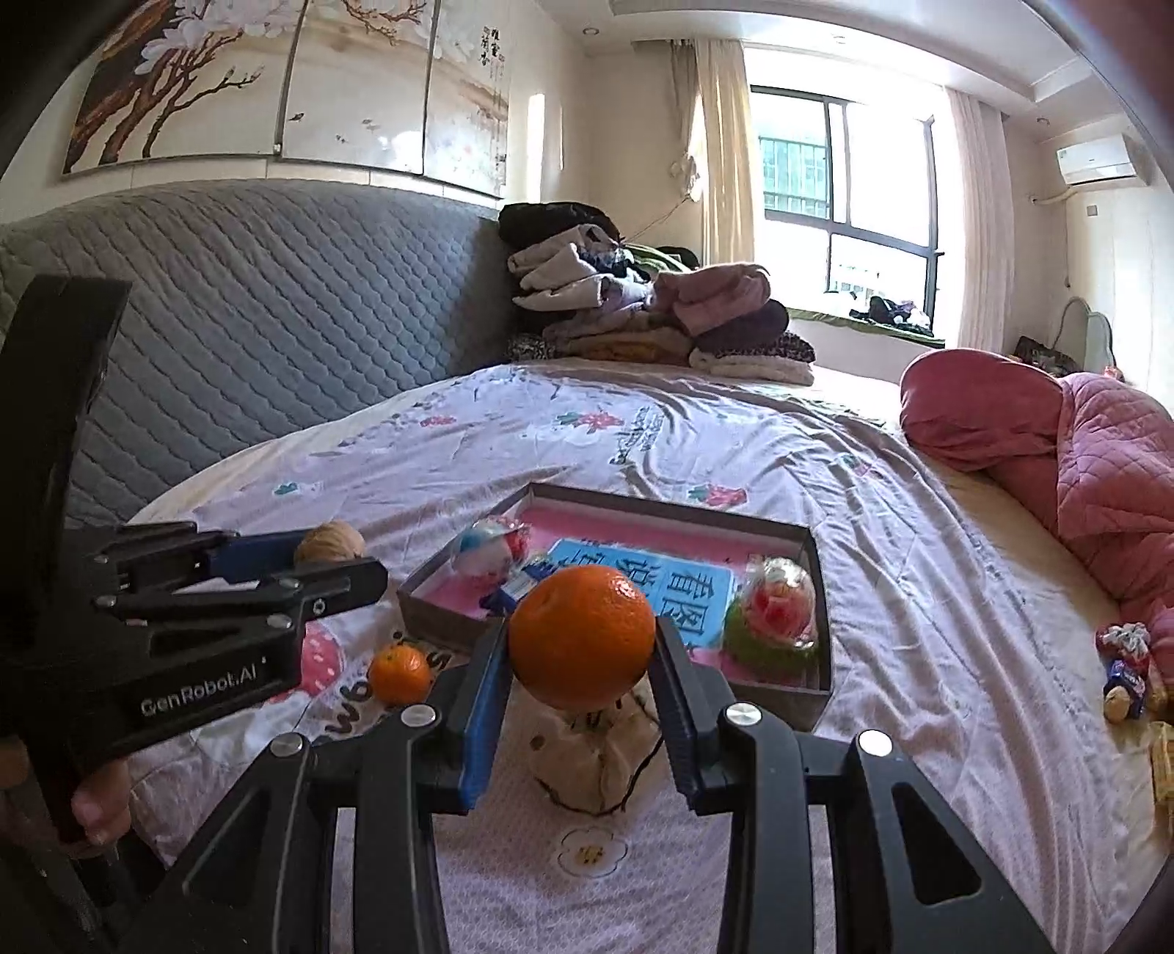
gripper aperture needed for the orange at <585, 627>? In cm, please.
Around 3.6 centimeters across.
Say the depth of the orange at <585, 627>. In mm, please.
About 99 millimeters from the camera.
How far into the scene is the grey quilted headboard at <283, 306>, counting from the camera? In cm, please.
Its depth is about 67.5 centimeters.
